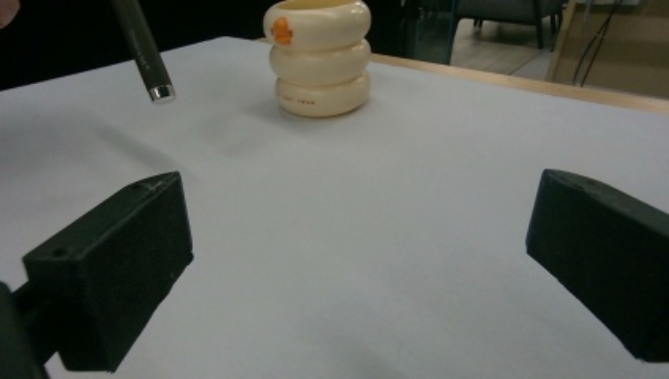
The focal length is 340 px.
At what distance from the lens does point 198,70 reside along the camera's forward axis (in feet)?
1.673

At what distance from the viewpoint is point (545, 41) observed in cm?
289.2

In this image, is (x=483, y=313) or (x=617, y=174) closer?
(x=483, y=313)

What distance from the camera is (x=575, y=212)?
78mm

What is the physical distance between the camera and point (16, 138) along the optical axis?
35.2 centimetres

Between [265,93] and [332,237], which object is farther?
[265,93]

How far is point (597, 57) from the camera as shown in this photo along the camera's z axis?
1.207 meters

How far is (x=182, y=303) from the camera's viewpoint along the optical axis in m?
0.176

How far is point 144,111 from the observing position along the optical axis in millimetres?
392

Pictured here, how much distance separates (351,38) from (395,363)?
0.879ft

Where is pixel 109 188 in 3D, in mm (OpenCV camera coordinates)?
(-176, 0, 268)

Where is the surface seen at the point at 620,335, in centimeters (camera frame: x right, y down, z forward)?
(5.8, 3.0, 6.9)

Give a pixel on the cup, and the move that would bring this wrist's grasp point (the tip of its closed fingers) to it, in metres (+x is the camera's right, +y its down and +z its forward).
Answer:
(319, 54), offset (-0.022, -0.129, 0.199)

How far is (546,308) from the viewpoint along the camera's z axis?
6.29 inches

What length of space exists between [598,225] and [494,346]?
97mm

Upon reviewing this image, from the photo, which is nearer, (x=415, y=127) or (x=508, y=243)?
(x=508, y=243)

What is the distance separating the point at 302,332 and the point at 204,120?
27.4cm

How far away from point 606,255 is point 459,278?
11.2cm
